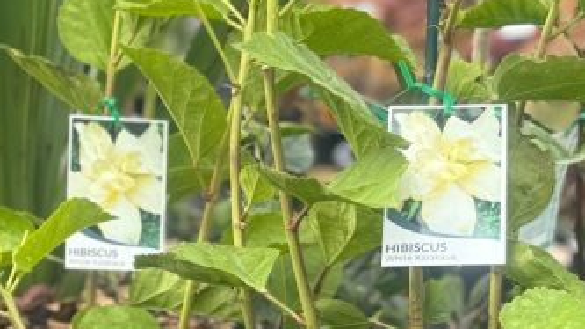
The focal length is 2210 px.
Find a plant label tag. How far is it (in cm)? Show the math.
Location: (448, 187)
Edge pixels: (440, 264), (459, 106)
Size in the image = sqrt((459 - 440)^2 + (264 - 106)^2) = 159 px
Real size: about 9.9 cm
Depth = focal length * real size / size in the image = 2210 * 9.9 / 159 = 137.6 cm
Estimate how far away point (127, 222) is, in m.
1.588
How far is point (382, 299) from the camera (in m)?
1.961
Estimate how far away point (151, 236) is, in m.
1.593
